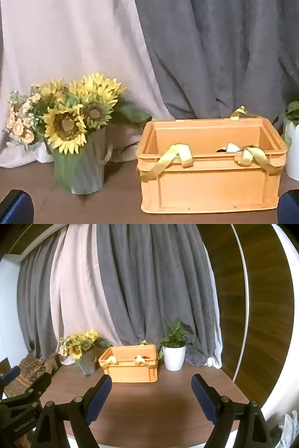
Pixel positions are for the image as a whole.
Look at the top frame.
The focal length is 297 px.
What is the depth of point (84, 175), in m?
0.650
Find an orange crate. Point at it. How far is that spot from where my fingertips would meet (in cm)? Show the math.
Where the fingertips would meet: pixel (154, 184), depth ~ 13.1 cm
Orange crate: pixel (209, 165), depth ~ 53.7 cm
Ahead = object depth - fingertip depth = 53.7 - 13.1 = 40.6 cm
Right of the fingertips ~ 10.1 cm
Down from the fingertips ~ 7.4 cm
Total distance = sqrt(ahead**2 + right**2 + down**2) = sqrt(40.6**2 + 10.1**2 + 7.4**2) = 42.5 cm
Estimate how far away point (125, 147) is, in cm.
82.8
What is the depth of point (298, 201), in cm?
9.3
